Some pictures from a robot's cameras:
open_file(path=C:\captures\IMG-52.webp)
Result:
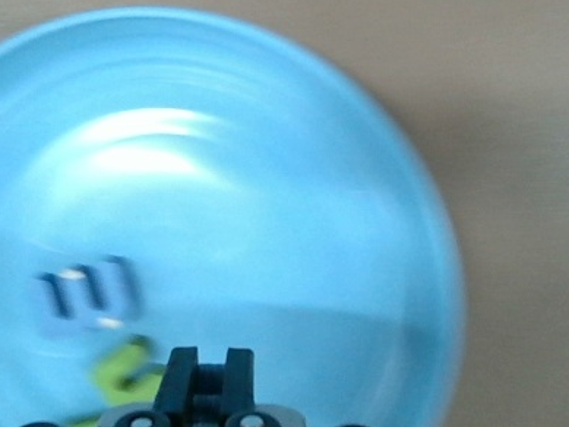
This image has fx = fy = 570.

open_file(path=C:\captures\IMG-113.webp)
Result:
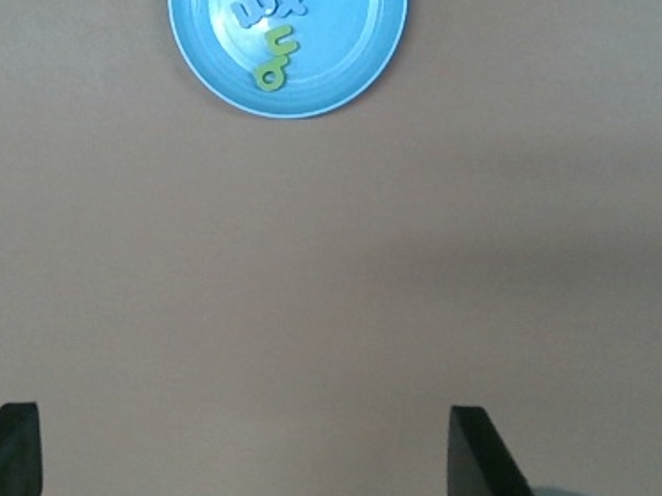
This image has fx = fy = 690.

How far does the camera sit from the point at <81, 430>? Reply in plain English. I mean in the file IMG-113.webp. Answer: Around 66.6 cm.
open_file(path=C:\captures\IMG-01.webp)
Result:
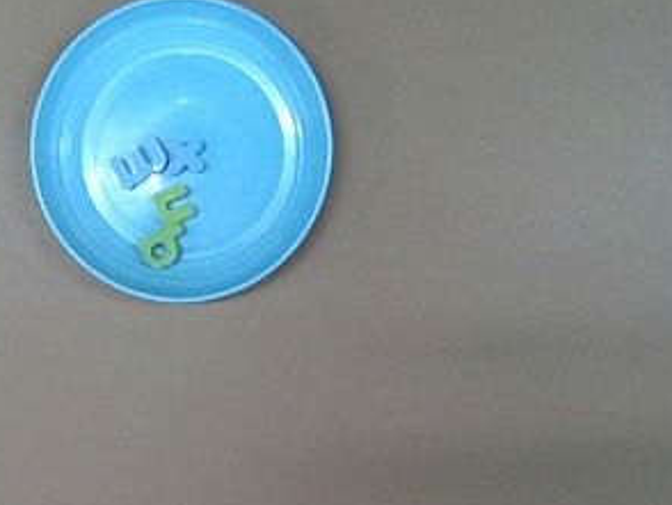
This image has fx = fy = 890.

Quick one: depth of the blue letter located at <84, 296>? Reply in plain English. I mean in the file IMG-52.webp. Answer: Looks like 20.1 cm.
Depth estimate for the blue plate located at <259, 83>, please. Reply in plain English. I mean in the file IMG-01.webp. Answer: I'd say 60.5 cm.
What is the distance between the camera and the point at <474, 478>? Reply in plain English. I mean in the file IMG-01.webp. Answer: Roughly 63.3 cm.
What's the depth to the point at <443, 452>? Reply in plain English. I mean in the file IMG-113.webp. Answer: Roughly 67.6 cm.
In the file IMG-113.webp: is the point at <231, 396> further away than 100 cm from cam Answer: no
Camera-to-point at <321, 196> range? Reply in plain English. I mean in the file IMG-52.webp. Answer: The camera is 19.2 cm from the point at <321, 196>.
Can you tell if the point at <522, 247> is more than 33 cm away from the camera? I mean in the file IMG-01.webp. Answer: yes
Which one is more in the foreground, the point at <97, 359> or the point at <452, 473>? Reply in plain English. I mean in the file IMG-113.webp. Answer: That would be the point at <452, 473>.
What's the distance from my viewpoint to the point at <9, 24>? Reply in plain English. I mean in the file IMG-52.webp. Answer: Looks like 19.0 cm.
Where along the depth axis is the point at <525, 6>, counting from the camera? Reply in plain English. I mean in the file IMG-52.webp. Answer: Approximately 19.0 cm.
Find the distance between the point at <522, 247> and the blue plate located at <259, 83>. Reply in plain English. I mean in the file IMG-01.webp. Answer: 21.0 cm or so.
